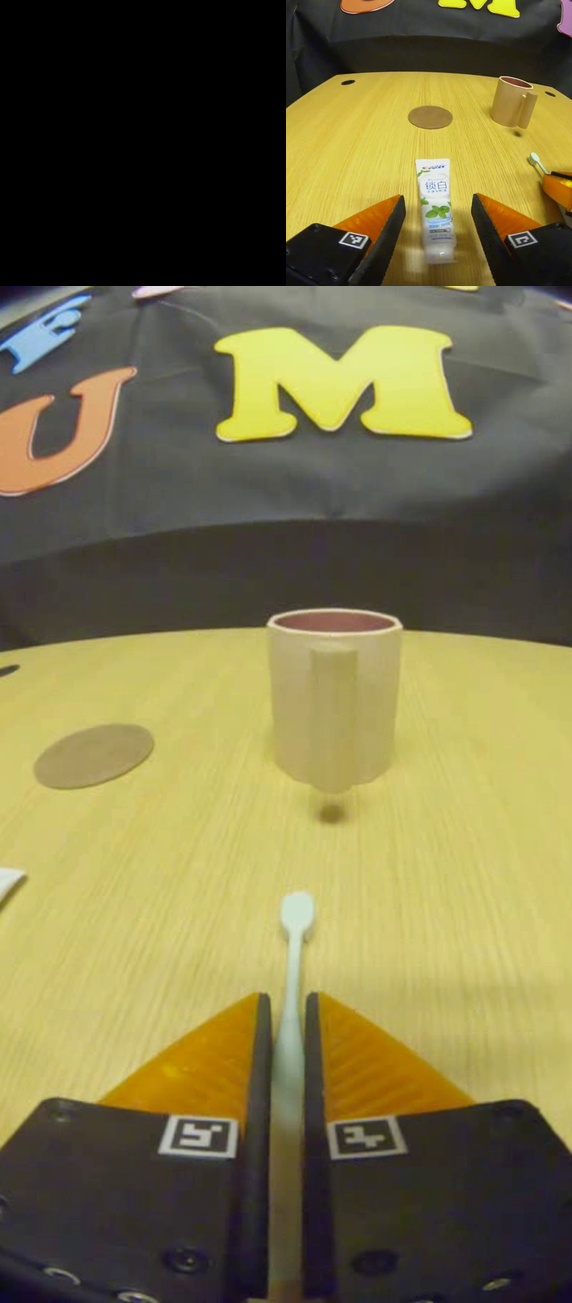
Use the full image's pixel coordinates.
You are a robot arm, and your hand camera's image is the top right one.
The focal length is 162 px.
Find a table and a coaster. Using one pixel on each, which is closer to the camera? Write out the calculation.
Table: at (321, 159), depth: about 19.7 cm
Coaster: at (430, 117), depth: about 31.7 cm
Depths: 19.7 < 31.7
Closer to the camera: table
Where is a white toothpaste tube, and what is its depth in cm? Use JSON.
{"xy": [436, 210], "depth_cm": 14.7}
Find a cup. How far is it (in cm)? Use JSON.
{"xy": [511, 101], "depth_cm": 26.9}
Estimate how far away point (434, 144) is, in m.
0.251
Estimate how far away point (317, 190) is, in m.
0.152
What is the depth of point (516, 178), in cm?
20.1
